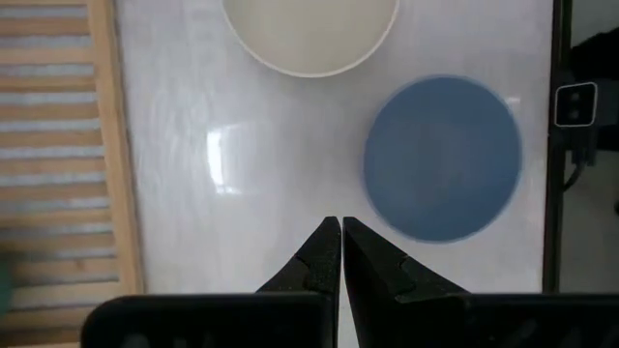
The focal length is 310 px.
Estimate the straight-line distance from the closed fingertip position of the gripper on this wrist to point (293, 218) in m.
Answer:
0.241

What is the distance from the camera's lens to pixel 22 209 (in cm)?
31.8

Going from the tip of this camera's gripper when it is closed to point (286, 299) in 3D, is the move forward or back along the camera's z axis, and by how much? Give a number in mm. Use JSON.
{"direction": "back", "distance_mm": 74}

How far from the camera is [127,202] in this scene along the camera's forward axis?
0.320 meters

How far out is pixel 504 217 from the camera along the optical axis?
1.205 feet

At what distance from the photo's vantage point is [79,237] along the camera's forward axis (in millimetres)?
325

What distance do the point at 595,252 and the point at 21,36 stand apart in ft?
2.220

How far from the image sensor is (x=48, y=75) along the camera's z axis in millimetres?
306

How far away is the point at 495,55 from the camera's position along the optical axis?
0.344 meters

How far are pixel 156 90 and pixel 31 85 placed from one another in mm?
118

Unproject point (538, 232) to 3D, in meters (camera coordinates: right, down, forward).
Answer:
(0.272, 0.067, 0.373)

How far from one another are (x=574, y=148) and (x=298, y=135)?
30.9 centimetres

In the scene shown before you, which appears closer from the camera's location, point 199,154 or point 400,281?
point 400,281

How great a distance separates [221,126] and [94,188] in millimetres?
145

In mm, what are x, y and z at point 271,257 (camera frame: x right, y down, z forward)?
(-46, 90, 350)

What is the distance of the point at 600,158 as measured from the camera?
0.356 metres

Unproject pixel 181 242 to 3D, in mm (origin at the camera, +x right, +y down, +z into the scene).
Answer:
(-143, 71, 341)

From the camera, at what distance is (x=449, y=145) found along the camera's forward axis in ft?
1.102

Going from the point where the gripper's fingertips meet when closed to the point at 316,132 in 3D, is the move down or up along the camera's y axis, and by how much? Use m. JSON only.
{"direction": "up", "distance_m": 0.067}

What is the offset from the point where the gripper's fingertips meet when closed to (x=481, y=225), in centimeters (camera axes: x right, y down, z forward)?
(14.8, 2.6, 18.1)

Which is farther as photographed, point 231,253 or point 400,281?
point 231,253

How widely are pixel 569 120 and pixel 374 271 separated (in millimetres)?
394

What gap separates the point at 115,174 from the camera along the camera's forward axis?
320 millimetres

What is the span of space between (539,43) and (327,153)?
0.267 metres
